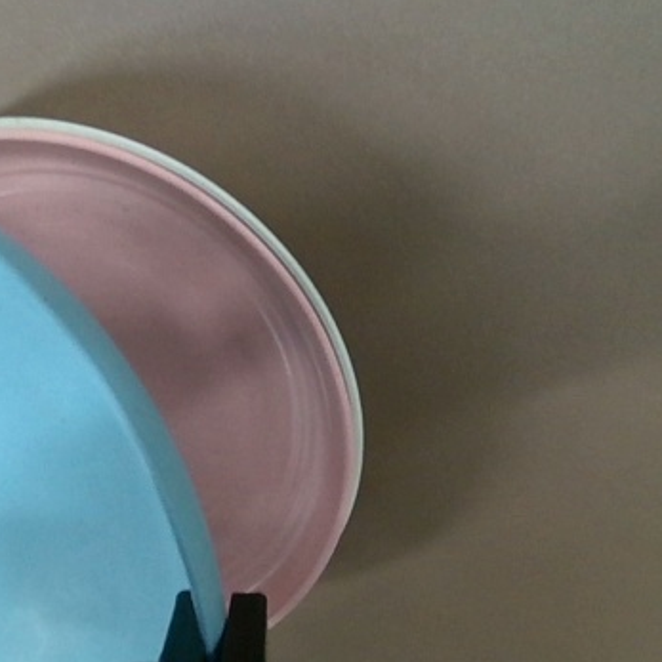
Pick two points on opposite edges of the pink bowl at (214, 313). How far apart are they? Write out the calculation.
True span ≈ 15.1 cm
Opposite edges: (6, 119), (344, 526)
Span in pixels = √((344 − 6)² + (526 − 119)²) = 529 px
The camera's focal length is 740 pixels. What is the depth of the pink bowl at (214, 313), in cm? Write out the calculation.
Depth = focal length × true span ÷ span in pixels = 740 × 15.1 ÷ 529 = 21.1 cm
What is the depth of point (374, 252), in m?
0.23
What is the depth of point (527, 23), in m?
0.19
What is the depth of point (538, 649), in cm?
27.3
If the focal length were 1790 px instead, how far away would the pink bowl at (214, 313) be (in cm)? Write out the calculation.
Depth = focal length × true span ÷ span in pixels = 1790 × 15.1 ÷ 529 = 51.1 cm
